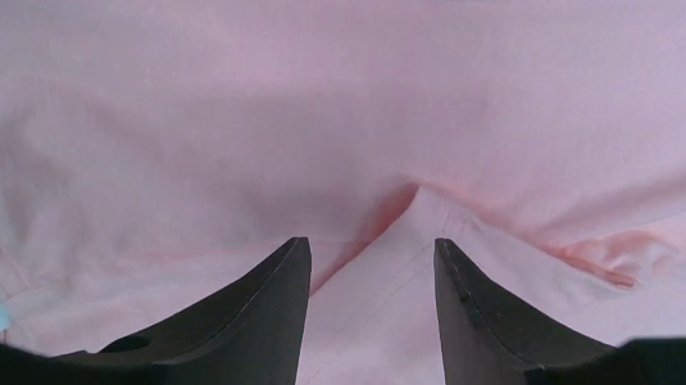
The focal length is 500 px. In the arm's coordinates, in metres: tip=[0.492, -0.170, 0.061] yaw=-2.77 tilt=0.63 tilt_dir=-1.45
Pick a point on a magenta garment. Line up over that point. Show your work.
Magenta garment: at (598, 135)
Spot straight below the gripper: (356, 209)
Gap right in the image ~ 0.093 m
Gap up in the image ~ 0.025 m
Image right, in the arm's axes = (cos(yaw), sin(yaw)) = (cos(-2.77), sin(-2.77)) = (-0.932, -0.363)
Image up, in the arm's axes = (-sin(yaw), cos(yaw)) = (0.363, -0.932)
Move = gap right * image right + gap up * image up = 0.093 * (-0.932, -0.363) + 0.025 * (0.363, -0.932) = (-0.078, -0.057) m
Goal = tip + move = (0.492, -0.170) + (-0.078, -0.057) = (0.414, -0.227) m
Length of the move = sqrt((-0.078)**2 + (-0.057)**2) = 0.097 m
Already lined up (within 0.02 m)? 0.097 >= 0.02, so no
